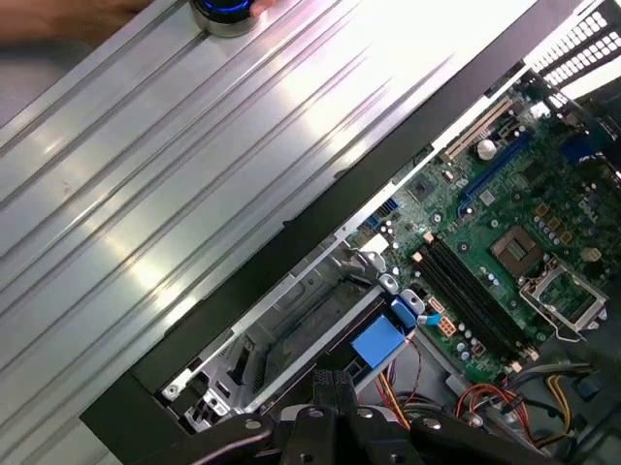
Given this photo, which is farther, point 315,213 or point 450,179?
point 450,179

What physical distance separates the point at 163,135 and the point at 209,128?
45mm

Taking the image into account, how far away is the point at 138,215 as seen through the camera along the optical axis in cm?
37.3

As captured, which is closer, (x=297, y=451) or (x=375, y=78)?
(x=297, y=451)

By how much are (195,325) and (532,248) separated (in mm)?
330

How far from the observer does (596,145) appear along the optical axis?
35.4 cm

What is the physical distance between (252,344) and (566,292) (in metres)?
0.312

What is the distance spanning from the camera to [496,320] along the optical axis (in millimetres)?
366

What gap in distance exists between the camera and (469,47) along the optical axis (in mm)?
397

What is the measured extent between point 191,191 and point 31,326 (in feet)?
0.658

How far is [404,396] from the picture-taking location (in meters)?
0.337

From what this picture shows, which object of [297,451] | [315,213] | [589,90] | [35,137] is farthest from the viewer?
[35,137]

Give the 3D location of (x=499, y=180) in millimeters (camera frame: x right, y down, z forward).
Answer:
(187, -57, 377)

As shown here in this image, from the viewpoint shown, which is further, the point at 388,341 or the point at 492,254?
the point at 492,254

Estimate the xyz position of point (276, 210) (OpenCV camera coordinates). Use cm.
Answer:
(-3.4, -2.7, 38.1)

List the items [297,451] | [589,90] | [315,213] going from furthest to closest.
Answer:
[589,90], [315,213], [297,451]

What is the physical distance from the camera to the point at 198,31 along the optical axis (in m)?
0.379

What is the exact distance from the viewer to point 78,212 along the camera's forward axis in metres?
0.369

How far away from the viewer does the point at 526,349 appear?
0.359 metres

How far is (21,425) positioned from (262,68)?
0.417m

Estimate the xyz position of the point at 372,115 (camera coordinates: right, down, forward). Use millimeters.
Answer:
(63, -124, 389)

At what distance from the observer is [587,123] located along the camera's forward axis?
0.360 m

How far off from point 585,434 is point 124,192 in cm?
51.9
